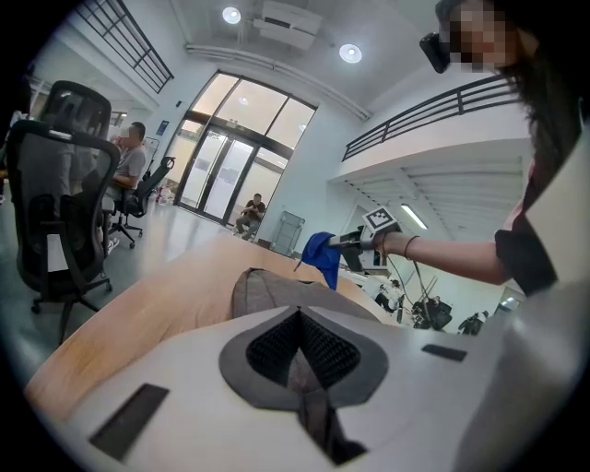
What is the true 3D distance from the cloth located at (320,259) to the backpack located at (265,289)?
A) 0.4 feet B) 1.2 feet C) 0.7 feet
=> C
What's the 3D distance the spot at (204,200) to the spot at (240,202)?
A) 3.5 feet B) 1.8 feet
=> A
How far does the backpack located at (265,289) lie from the point of view of this shot?
A) 0.5 feet B) 0.8 feet C) 1.5 feet
=> B
What's the depth of the cloth located at (320,259) in this frame?
A) 1.3 feet B) 2.5 feet C) 0.7 feet D) 0.4 feet
=> A
How far into the scene is the spot at (396,225), counting from the camera?
A) 1.0 feet B) 0.4 feet C) 0.2 feet D) 2.1 feet
=> A
How much distance separates the camera from the spot at (299,223)?
A) 6.2 feet B) 12.5 feet C) 4.4 feet D) 8.8 feet
=> B
